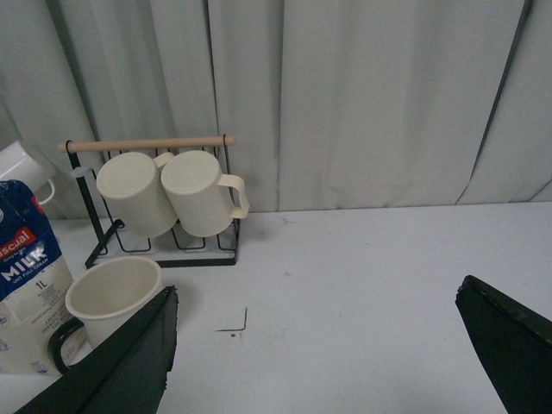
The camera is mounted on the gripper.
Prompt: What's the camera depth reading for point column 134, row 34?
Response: 447 mm from the camera.

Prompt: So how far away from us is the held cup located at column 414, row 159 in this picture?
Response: I don't see the held cup anywhere in the frame.

